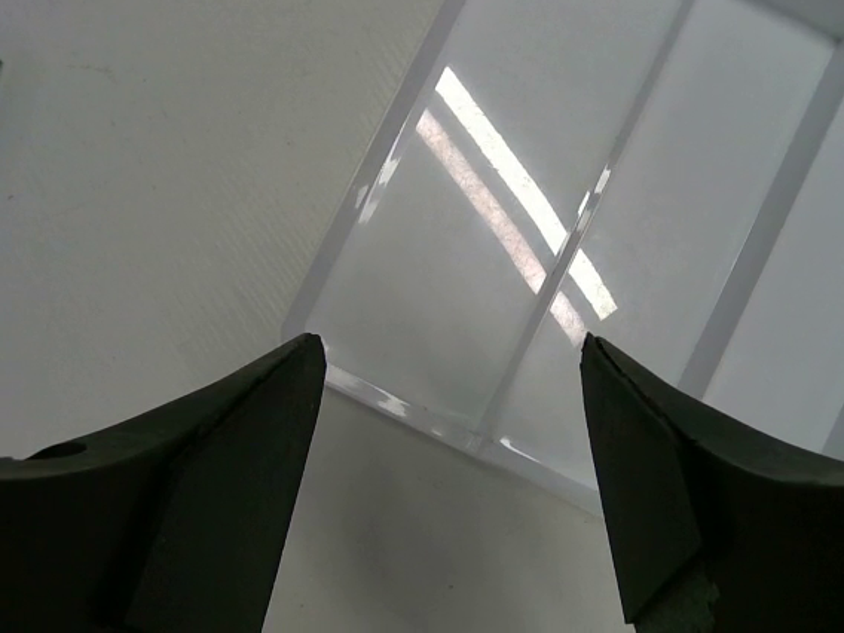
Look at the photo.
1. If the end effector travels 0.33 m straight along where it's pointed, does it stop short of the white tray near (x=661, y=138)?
no
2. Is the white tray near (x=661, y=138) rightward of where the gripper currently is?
yes
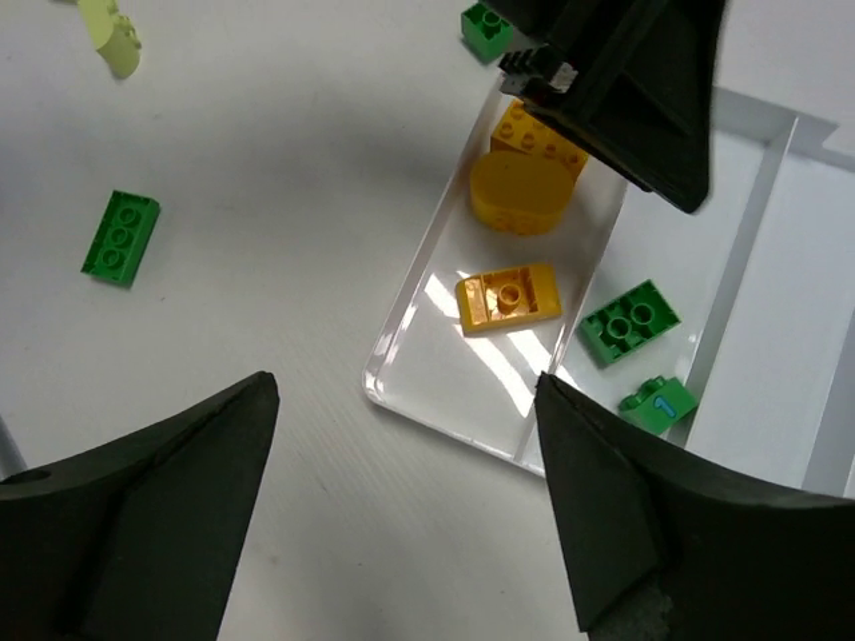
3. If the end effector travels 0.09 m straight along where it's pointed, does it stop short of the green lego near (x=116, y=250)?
yes
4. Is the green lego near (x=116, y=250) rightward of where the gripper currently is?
no
